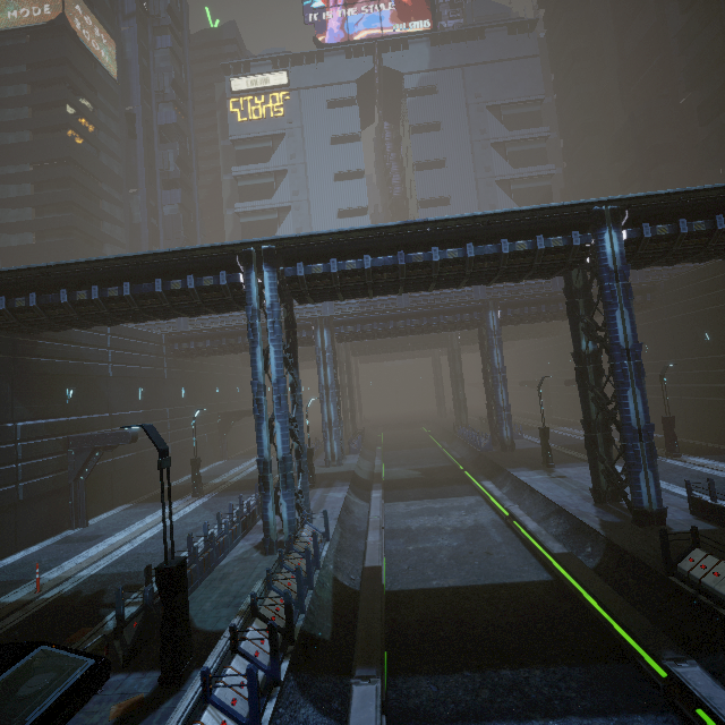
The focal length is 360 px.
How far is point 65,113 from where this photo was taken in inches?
1619

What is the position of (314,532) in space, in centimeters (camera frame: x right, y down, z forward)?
(-164, 582, 1237)

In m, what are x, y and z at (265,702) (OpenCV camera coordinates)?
(-1.88, 6.60, 7.02)

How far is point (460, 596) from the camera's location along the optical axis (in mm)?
11914

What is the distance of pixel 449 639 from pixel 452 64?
7254cm

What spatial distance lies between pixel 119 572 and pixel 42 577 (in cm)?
314

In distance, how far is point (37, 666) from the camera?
617cm

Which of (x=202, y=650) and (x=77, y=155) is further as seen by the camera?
(x=77, y=155)

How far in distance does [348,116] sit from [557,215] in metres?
55.4

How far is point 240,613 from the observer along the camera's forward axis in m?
8.78

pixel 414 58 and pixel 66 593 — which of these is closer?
pixel 66 593

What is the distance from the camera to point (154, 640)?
944 cm

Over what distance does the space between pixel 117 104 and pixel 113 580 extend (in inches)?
2439

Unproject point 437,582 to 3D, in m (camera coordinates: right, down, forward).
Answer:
(2.67, 7.81, 12.84)

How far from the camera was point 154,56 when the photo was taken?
54375 millimetres

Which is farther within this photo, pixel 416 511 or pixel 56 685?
pixel 416 511

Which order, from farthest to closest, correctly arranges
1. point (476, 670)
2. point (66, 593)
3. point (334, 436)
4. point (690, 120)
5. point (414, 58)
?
point (414, 58)
point (690, 120)
point (334, 436)
point (66, 593)
point (476, 670)

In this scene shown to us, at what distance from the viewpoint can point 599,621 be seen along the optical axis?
32.5 ft

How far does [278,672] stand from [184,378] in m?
28.6

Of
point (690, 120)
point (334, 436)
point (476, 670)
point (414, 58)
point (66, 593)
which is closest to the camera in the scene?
point (476, 670)

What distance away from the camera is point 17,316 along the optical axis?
50.2 ft

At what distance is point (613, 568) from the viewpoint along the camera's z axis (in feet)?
38.9

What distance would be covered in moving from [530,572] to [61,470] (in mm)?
23094
